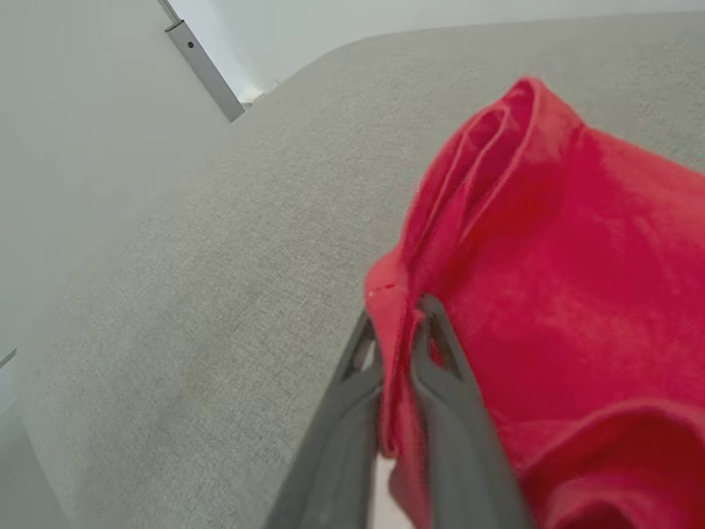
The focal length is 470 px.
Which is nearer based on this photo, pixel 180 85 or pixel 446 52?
pixel 446 52

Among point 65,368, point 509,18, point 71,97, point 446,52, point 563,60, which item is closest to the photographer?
point 563,60

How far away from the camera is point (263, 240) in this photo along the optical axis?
0.33m

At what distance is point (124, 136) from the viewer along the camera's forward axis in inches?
38.71

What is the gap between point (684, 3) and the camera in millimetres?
421

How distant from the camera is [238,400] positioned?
0.781 feet

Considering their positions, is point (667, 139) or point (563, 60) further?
point (563, 60)

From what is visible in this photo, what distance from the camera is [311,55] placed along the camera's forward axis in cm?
88.2

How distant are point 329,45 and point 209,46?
1.185ft

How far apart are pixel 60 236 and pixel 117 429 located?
79.1 cm

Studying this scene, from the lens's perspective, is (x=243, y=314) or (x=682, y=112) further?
(x=243, y=314)

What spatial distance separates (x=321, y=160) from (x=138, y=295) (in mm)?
169

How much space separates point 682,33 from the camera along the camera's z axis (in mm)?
264

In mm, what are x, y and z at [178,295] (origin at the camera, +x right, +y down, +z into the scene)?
(-116, 22, 340)

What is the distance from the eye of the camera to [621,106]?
0.766ft

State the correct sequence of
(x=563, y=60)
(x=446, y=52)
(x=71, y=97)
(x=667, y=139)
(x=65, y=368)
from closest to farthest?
(x=667, y=139) → (x=563, y=60) → (x=65, y=368) → (x=446, y=52) → (x=71, y=97)

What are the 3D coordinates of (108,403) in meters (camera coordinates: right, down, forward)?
(-0.146, 0.084, 0.301)

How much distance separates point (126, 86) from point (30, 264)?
0.37 meters

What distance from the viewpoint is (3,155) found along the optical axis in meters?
0.88

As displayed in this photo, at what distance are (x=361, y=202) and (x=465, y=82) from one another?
0.14 meters

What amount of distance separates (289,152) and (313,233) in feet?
0.47

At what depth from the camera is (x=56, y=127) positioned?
0.92m

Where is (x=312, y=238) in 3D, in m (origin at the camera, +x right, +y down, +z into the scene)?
(-0.023, -0.016, 0.296)
